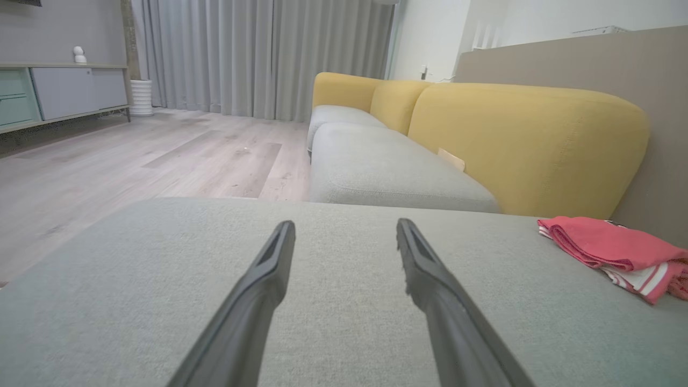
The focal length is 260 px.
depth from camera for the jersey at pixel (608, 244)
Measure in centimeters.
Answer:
40.2 centimeters
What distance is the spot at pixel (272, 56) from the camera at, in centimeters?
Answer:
335.8 centimeters
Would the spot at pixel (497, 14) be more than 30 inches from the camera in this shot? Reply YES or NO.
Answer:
YES
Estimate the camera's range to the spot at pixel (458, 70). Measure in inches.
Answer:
69.4 inches
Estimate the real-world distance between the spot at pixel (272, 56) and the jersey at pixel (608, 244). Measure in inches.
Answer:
149.9 inches
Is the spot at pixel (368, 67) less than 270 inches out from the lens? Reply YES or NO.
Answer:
YES
